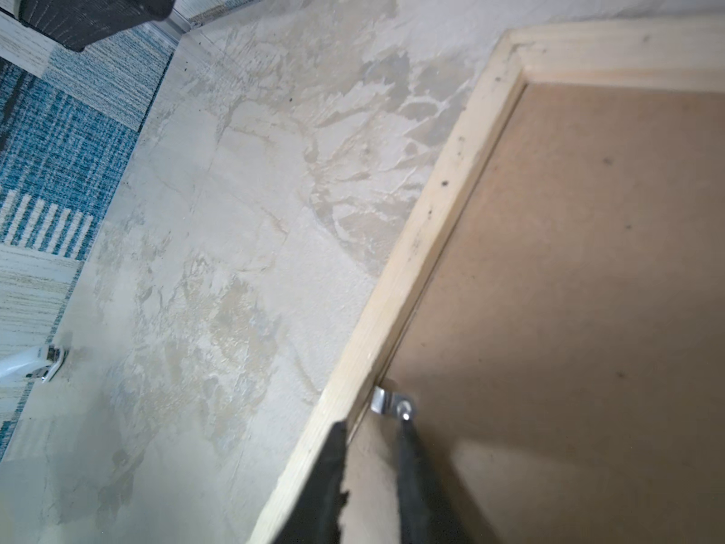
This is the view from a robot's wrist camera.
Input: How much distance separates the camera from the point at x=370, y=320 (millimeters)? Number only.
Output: 113
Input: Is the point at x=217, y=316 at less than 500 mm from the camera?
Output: yes
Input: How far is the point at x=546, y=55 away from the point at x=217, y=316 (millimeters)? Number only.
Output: 209
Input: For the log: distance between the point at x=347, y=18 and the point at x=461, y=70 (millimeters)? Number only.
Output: 111
